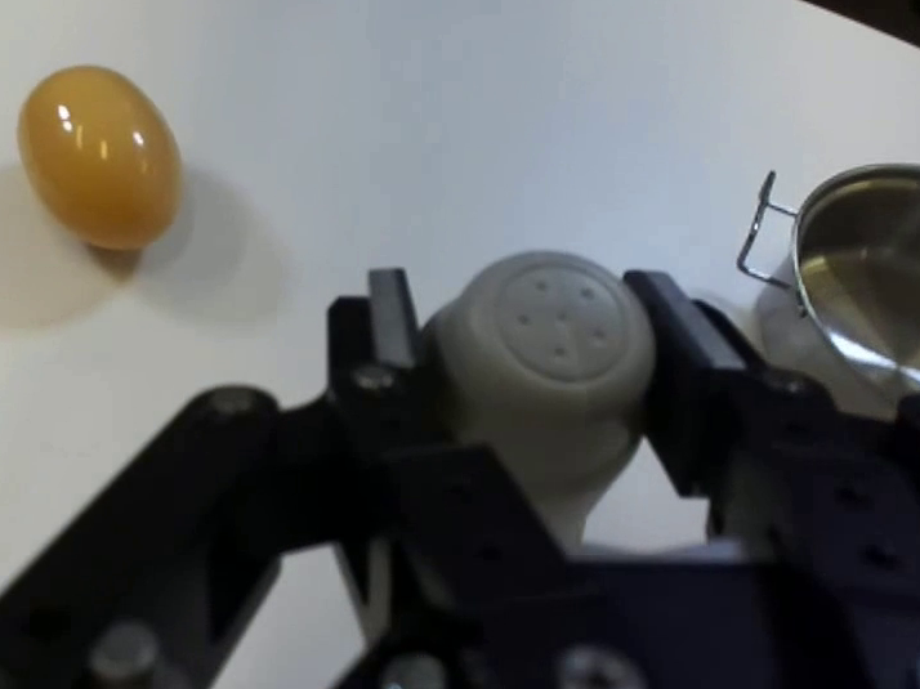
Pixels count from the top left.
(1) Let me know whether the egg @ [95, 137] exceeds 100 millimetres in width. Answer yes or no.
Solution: No
